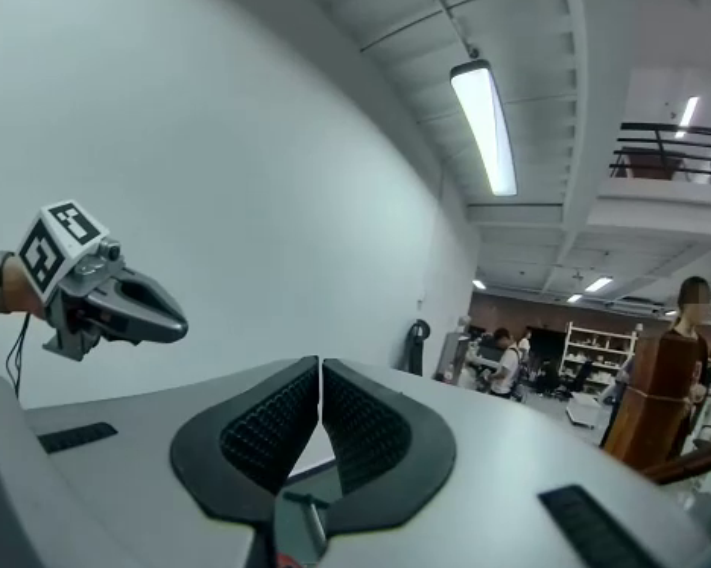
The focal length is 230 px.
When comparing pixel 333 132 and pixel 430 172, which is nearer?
pixel 333 132

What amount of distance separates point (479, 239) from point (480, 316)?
3.675 m

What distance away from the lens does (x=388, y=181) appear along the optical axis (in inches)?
50.37

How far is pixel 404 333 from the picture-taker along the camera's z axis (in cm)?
180.6

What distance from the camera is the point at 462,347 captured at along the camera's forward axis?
2.891 meters

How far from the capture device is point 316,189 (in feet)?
2.953

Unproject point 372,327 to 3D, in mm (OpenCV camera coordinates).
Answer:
(109, 267, 1437)

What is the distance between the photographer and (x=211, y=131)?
53.0 cm

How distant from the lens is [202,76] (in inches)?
17.44

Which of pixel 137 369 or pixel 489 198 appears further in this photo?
pixel 489 198

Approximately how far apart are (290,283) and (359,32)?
138.6 cm

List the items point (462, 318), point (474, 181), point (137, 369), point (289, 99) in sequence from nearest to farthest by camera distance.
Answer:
point (137, 369)
point (289, 99)
point (474, 181)
point (462, 318)

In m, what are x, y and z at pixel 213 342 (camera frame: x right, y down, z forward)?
(-0.480, 0.218, 0.704)

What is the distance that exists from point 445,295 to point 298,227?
1.997 metres

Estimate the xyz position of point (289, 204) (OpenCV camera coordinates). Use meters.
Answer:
(-0.251, -0.304, 0.818)

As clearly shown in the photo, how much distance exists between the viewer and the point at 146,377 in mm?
542

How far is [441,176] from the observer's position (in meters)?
1.892

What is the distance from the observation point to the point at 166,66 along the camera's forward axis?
349 mm

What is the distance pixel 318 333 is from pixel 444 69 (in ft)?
5.328

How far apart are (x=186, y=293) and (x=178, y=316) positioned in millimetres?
520

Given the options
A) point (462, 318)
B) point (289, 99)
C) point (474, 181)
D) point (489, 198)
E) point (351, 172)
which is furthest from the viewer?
point (462, 318)

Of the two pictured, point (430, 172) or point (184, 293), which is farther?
point (430, 172)

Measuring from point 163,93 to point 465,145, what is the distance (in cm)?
199.9
